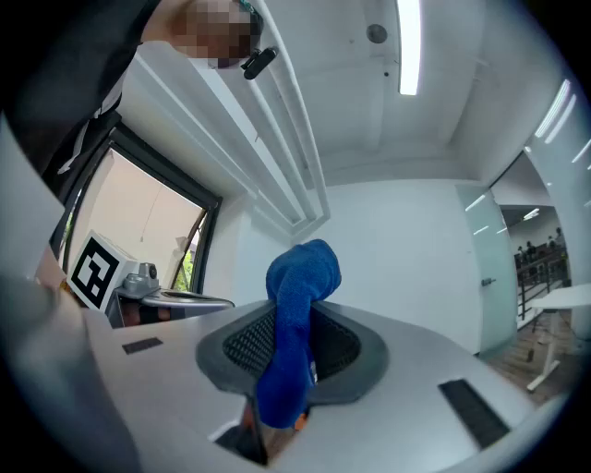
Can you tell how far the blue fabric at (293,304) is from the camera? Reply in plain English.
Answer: The distance from the camera to the blue fabric at (293,304) is 9.6 cm.
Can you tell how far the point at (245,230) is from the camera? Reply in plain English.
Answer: From the viewpoint of this photo, the point at (245,230) is 91.7 cm away.
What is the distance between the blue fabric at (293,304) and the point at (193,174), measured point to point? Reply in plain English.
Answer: Going straight from the blue fabric at (293,304) to the point at (193,174) covers 111.5 cm.
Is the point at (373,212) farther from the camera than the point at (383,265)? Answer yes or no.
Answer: yes
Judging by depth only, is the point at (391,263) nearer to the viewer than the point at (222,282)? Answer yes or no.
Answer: no
